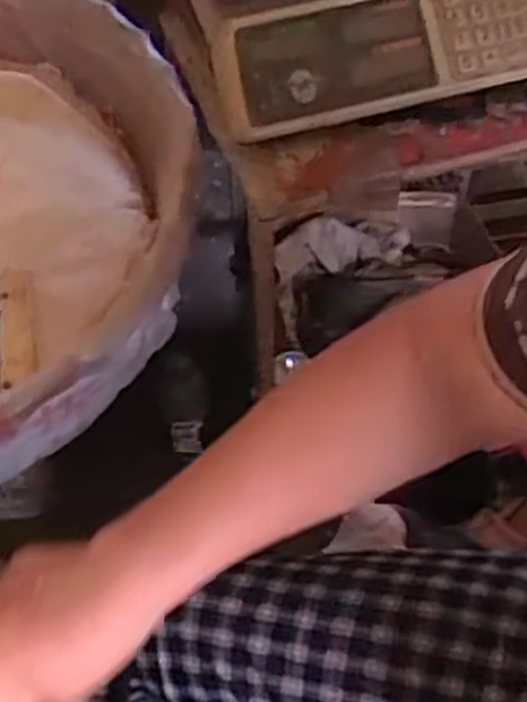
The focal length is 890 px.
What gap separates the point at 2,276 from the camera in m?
0.988

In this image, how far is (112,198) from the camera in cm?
103.8

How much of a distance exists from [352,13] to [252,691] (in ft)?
1.783

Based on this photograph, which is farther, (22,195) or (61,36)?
(61,36)

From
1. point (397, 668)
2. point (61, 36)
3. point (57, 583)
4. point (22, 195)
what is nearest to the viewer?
point (57, 583)

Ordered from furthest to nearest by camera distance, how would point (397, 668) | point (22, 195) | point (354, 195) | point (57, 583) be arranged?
point (22, 195)
point (354, 195)
point (397, 668)
point (57, 583)

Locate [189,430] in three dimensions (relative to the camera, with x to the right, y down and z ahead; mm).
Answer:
(-97, 103, 1156)

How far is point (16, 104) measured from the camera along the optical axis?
1.125 metres

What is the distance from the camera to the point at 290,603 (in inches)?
24.69

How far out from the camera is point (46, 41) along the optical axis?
1182mm

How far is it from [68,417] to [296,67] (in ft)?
1.306

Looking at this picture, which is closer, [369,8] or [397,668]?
[397,668]

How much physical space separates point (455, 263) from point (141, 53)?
0.489 m

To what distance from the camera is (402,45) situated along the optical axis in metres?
0.751

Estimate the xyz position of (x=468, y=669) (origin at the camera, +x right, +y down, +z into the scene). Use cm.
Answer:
(12.8, 20.0, 57.4)

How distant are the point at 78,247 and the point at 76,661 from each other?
0.598 meters

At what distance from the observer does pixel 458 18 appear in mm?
750

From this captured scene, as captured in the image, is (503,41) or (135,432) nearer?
(503,41)

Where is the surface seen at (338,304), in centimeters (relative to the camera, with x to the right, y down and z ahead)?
(9.9, -6.2, 119.1)

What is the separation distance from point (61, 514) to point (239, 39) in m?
0.738

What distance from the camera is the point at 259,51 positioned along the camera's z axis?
74.2 cm

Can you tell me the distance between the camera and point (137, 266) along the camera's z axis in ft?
3.148

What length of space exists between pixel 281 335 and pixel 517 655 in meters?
0.588
